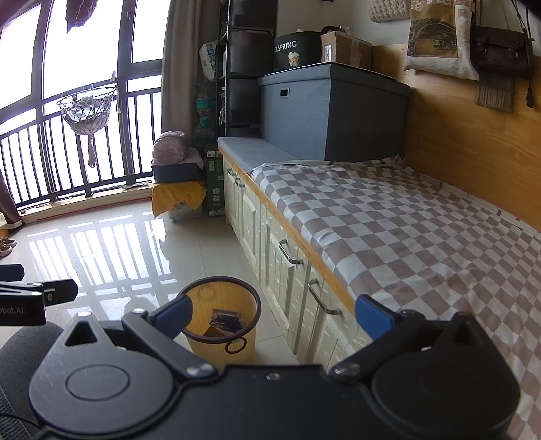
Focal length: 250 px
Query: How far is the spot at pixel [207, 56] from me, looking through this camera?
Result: Approximately 1.40 metres
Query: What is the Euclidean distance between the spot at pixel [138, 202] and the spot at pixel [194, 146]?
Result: Approximately 0.68 metres
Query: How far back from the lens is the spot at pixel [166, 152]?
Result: Approximately 1.36 metres
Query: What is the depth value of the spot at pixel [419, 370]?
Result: Approximately 0.05 metres
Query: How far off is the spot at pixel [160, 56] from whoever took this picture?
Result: Approximately 1.47 metres
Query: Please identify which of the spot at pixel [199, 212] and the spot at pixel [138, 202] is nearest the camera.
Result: The spot at pixel [199, 212]
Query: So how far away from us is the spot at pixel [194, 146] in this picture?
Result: Approximately 1.74 metres
